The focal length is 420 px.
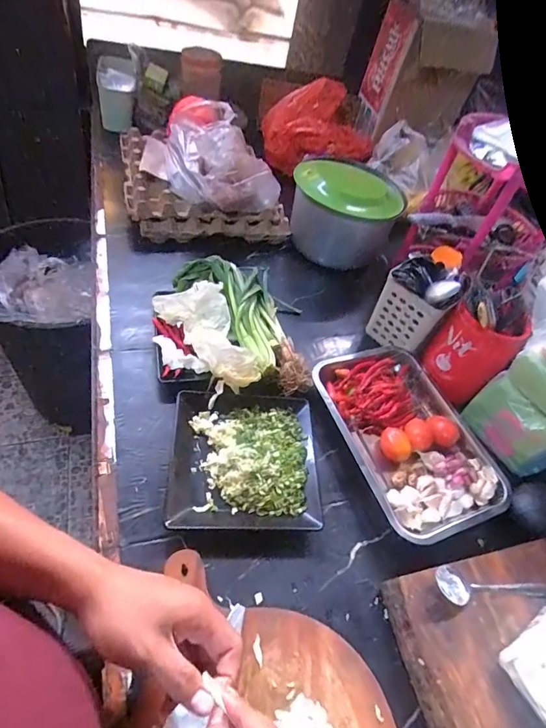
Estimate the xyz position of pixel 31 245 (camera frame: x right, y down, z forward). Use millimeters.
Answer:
(-694, -341, 1198)

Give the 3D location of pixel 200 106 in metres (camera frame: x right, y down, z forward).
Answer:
(-0.146, -0.517, 0.838)

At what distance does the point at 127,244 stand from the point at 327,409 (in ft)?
1.672

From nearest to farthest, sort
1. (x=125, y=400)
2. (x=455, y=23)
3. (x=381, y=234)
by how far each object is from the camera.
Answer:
(x=125, y=400)
(x=381, y=234)
(x=455, y=23)

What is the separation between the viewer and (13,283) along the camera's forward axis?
116.1 cm

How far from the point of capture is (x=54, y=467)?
133.9 centimetres

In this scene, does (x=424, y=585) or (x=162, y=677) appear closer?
(x=162, y=677)

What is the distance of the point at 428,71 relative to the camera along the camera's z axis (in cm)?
111.2

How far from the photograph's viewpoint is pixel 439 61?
1.096 metres

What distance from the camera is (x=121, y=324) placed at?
0.698 meters

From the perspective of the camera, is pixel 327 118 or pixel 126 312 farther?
pixel 327 118

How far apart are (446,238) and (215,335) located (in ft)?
1.474

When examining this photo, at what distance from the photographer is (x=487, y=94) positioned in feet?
4.410

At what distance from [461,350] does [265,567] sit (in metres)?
0.429

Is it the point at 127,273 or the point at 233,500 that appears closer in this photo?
the point at 233,500

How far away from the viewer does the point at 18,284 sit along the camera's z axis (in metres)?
1.166

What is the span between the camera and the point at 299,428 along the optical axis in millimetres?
612

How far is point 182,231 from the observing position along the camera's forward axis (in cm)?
84.0

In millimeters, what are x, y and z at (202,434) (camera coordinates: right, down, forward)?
(-98, 98, 582)

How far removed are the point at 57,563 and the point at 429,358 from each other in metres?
0.610

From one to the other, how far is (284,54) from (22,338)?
1656 mm

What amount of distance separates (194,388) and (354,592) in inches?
13.51

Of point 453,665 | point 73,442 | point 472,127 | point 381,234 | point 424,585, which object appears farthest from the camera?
point 73,442
